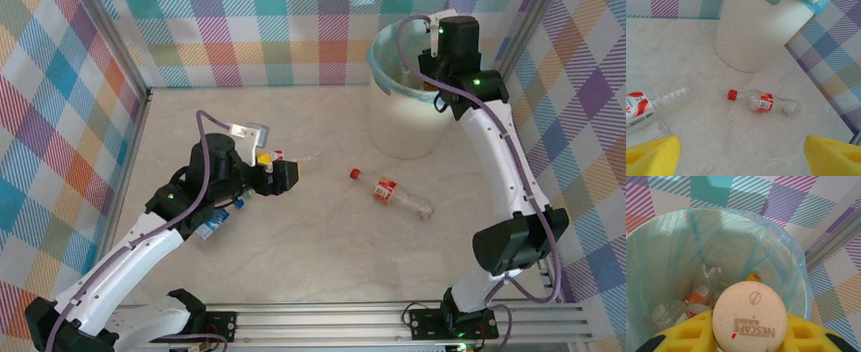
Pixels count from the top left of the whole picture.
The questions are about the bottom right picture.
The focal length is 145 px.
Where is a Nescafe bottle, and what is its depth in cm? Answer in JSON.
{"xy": [750, 317], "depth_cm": 6.2}
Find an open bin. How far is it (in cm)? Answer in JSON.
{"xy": [798, 267], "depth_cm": 23.7}
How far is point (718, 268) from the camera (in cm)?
36.0
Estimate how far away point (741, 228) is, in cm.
29.1
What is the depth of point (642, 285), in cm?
23.4
